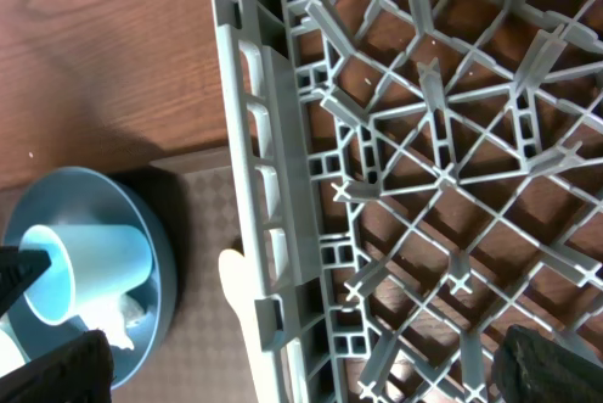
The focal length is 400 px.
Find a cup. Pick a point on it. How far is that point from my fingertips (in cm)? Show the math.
Where the fingertips would meet: at (297, 362), depth ≈ 9.5 cm
Cup: at (100, 255), depth ≈ 30.2 cm
Ahead = object depth − fingertip depth = 30.2 − 9.5 = 20.7 cm
Right of the fingertips ≈ -15.2 cm
Down from the fingertips ≈ -0.6 cm
Distance = √(ahead² + right² + down²) = √(20.7² + (-15.2)² + (-0.6)²) = 25.7 cm
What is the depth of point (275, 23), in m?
0.286
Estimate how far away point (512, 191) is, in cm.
25.2
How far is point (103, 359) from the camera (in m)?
0.093
